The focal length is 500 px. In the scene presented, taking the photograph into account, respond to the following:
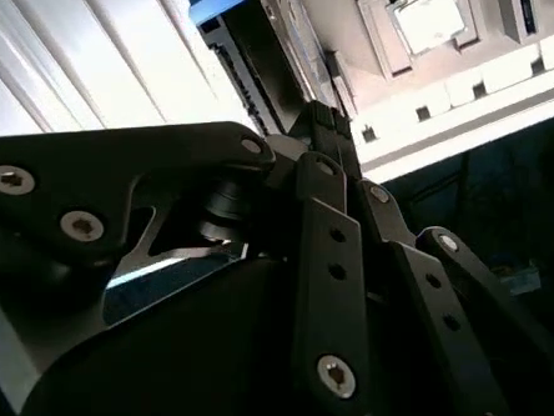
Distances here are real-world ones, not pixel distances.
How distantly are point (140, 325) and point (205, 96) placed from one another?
27.4cm

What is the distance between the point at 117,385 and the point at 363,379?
32 mm

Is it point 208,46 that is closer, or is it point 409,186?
point 208,46

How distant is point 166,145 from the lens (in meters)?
0.099

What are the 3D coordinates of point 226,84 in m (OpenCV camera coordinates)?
(-0.033, -0.082, 0.322)

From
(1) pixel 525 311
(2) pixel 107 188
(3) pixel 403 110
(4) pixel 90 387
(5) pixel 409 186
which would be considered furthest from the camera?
(5) pixel 409 186

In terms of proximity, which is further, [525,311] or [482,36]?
[482,36]

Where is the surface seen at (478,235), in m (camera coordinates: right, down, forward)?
(0.593, 0.080, 1.443)

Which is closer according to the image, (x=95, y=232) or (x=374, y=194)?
(x=95, y=232)

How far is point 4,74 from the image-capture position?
316 millimetres

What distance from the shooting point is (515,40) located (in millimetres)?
281

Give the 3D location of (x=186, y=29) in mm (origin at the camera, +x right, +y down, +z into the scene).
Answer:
(-56, -111, 300)

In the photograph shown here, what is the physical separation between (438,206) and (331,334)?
1.372 meters

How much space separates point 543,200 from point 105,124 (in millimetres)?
1363

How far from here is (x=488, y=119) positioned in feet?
1.107

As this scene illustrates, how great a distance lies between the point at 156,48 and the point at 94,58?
4.1 cm

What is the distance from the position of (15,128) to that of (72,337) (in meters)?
0.316

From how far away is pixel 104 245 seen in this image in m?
0.073

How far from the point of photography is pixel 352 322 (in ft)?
0.253

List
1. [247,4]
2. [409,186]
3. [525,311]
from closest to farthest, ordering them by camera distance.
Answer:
1. [525,311]
2. [247,4]
3. [409,186]

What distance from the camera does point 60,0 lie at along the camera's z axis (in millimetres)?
289

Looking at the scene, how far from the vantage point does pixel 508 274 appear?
1.526 m

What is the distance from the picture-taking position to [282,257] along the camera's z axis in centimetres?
9.8
